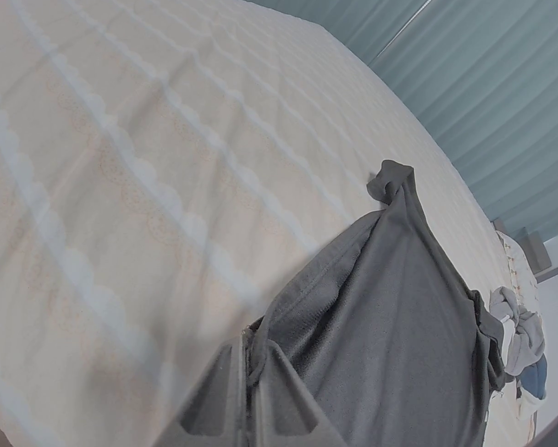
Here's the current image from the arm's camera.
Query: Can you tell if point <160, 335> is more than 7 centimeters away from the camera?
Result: Yes.
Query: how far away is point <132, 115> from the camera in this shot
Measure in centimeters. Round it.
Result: That's 16 centimeters.
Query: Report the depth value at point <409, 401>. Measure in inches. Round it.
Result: I'd estimate 7 inches.
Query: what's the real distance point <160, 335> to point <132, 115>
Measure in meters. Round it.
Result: My estimate is 0.17 meters.
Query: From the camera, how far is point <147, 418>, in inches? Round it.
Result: Roughly 4 inches from the viewpoint.
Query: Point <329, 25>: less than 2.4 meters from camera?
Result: Yes.
